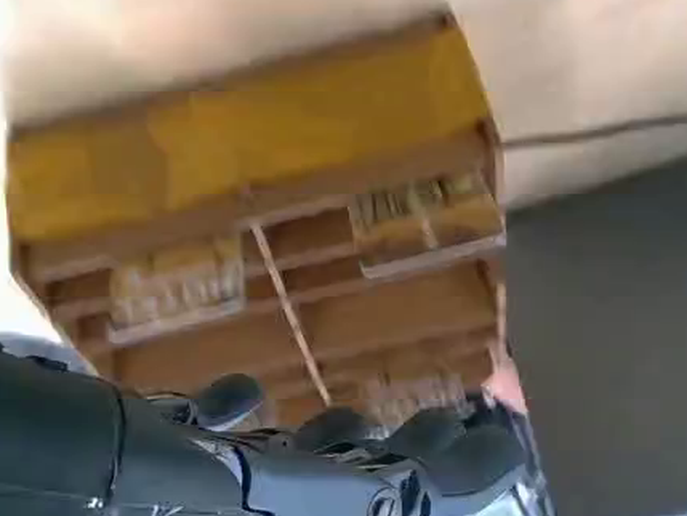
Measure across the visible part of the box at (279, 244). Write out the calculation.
Real size ≈ 20.5 cm
Opposite edges: (47, 307), (498, 185)
Apparent size = √((498 − 47)² + (307 − 185)²) = 467 px
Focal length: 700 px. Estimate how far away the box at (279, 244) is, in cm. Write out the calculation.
Depth = focal length × real size ÷ apparent size = 700 × 20.5 ÷ 467 = 30.7 cm
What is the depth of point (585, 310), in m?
0.493
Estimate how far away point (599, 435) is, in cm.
44.3
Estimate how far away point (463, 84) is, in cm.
28.6
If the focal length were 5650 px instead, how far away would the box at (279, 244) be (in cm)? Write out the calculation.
Depth = focal length × real size ÷ apparent size = 5650 × 20.5 ÷ 467 = 248.0 cm
